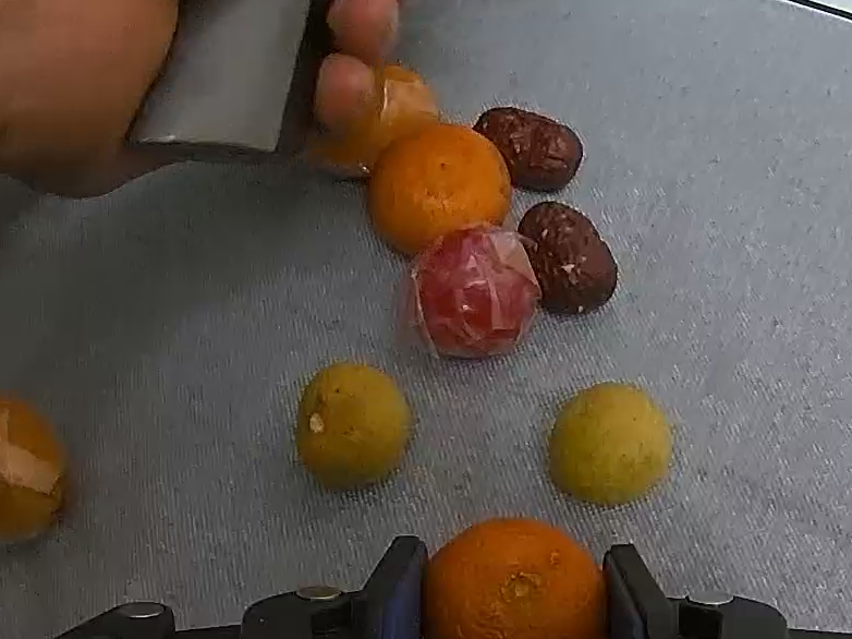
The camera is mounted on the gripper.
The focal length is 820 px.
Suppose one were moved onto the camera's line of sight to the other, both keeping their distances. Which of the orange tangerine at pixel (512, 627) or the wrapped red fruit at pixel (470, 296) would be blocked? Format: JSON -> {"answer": "the wrapped red fruit"}
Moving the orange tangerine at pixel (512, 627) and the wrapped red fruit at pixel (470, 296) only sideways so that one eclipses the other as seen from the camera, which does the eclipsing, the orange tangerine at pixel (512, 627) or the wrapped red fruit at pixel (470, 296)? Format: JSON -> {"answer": "the orange tangerine"}
